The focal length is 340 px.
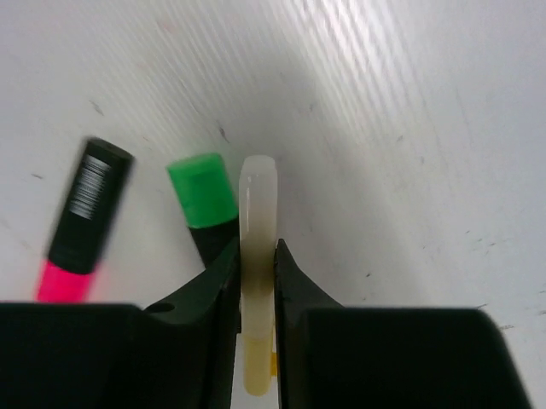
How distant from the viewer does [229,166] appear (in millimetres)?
168

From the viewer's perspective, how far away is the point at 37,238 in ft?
0.634

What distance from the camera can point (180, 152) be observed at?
6.59 inches

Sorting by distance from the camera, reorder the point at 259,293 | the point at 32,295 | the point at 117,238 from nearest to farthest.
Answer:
the point at 259,293 < the point at 117,238 < the point at 32,295

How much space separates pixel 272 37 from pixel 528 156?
0.430 ft

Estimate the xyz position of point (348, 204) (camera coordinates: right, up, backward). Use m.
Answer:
(0.039, 0.003, -0.171)

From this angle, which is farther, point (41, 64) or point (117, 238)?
point (117, 238)

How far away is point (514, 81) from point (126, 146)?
18.2cm

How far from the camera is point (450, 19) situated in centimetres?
13.7

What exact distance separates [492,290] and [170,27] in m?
0.213

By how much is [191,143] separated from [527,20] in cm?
15.4

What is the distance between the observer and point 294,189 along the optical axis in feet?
0.559

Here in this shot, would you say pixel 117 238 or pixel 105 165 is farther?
pixel 117 238

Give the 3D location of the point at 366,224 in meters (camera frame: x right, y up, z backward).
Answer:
(0.049, -0.008, -0.175)

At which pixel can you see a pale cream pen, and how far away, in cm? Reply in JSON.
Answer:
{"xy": [257, 192], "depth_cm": 12.5}

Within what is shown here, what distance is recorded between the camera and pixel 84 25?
0.148 metres

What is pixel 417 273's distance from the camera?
7.23 inches

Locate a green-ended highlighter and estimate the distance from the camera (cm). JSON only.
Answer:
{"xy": [203, 190], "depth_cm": 15.8}

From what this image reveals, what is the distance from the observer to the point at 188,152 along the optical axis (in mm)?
167
